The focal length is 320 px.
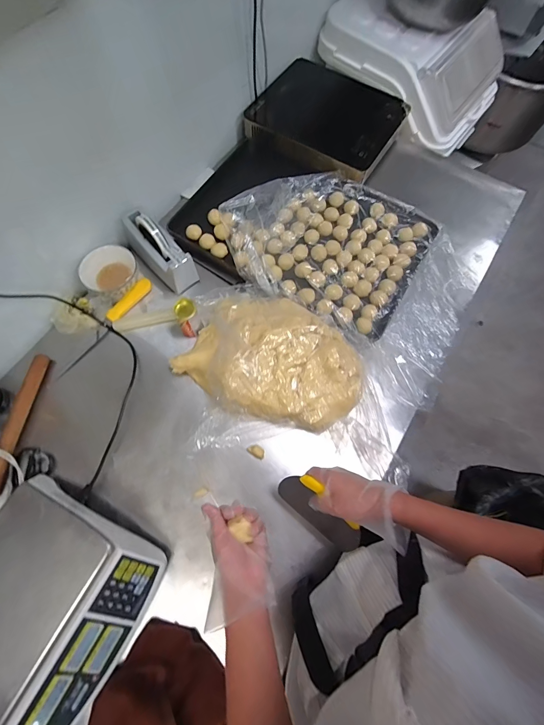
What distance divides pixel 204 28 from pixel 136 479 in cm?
103.1

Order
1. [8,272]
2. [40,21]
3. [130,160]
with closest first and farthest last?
[40,21] < [8,272] < [130,160]

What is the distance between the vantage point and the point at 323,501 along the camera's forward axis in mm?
499

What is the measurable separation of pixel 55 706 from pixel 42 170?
0.944 meters

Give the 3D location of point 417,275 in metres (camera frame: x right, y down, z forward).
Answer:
(0.374, -0.223, 0.827)

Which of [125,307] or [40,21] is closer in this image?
[40,21]

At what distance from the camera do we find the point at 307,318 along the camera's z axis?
700mm

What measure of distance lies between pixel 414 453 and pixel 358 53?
1.560 meters

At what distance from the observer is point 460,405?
1540 mm

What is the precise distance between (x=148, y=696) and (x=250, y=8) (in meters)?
1.429

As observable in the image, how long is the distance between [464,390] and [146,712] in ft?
5.204

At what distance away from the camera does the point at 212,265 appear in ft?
2.671

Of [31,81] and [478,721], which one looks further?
[31,81]

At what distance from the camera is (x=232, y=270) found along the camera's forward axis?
0.815 metres

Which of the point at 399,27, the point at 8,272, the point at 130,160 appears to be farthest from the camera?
the point at 399,27

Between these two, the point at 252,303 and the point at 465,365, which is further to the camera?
the point at 465,365

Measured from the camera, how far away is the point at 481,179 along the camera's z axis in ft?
3.447

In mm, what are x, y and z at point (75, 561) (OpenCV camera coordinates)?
(-315, 321, 516)

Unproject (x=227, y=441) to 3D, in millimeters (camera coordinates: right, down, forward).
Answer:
(-95, 170, 686)

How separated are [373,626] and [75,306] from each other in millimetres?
801

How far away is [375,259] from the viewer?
0.829 m

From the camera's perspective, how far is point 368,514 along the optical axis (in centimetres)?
45.5

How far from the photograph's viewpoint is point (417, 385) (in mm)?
718
